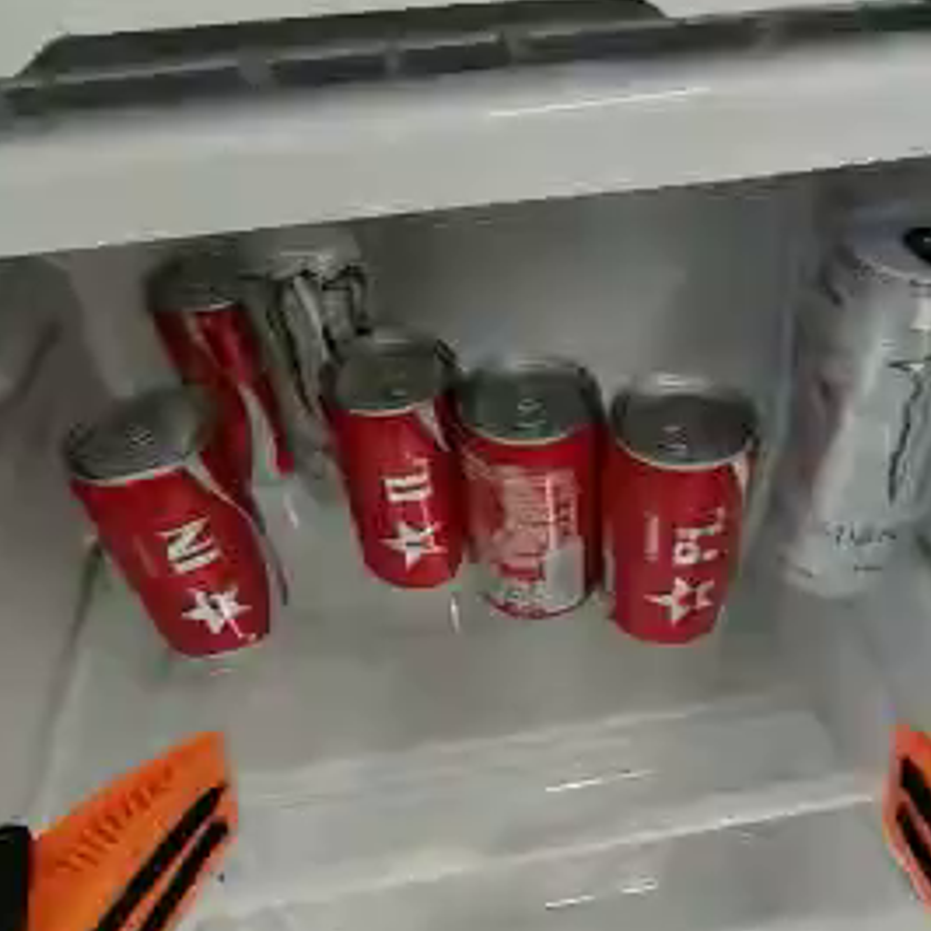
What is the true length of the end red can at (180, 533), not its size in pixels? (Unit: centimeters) 10.6
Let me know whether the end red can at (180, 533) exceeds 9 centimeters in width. no
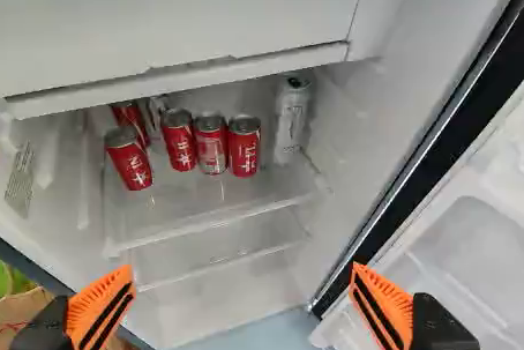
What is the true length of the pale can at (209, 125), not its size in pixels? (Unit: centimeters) 10.5
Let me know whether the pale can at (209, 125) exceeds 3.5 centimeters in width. yes
